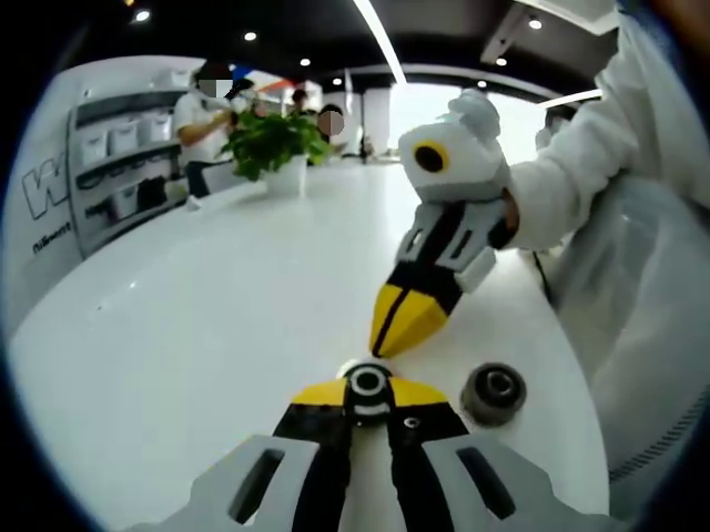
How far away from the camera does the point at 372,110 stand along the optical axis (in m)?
4.235

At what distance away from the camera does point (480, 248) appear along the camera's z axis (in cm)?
13.2

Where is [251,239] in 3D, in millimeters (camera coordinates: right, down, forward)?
(-192, -55, 373)

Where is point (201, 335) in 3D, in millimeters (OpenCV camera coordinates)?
(-147, 58, 172)

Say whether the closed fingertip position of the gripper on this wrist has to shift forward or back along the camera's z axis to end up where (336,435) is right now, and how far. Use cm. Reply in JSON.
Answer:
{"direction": "back", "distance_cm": 5.0}

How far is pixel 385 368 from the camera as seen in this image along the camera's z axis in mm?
130

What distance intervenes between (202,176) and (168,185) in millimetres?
1128

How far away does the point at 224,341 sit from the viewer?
0.169 meters

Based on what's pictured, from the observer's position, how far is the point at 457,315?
0.199 m

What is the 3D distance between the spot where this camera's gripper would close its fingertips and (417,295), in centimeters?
5.9

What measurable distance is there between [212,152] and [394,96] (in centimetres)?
453.5

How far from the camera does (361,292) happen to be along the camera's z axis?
234 millimetres

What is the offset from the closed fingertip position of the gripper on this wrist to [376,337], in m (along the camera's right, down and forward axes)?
(0.005, -0.017, 0.030)

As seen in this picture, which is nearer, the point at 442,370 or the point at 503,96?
the point at 442,370

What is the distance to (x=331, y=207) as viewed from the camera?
0.533 metres

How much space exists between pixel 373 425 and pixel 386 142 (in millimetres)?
5211

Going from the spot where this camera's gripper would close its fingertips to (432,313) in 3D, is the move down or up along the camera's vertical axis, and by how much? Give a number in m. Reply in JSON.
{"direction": "up", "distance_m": 0.034}

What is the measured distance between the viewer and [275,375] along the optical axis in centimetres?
14.5

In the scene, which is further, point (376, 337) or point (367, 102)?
point (367, 102)

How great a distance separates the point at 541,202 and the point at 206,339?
328 mm

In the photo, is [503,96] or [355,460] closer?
[355,460]

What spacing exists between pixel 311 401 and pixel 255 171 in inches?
28.37

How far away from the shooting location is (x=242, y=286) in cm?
24.4

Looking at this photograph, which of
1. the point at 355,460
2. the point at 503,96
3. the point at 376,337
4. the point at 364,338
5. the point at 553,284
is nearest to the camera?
the point at 355,460

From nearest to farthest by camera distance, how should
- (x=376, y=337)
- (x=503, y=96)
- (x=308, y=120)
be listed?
(x=376, y=337)
(x=308, y=120)
(x=503, y=96)

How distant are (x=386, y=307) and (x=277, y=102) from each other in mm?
3590

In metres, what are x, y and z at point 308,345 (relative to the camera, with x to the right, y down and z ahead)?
(-0.041, 0.057, 0.172)
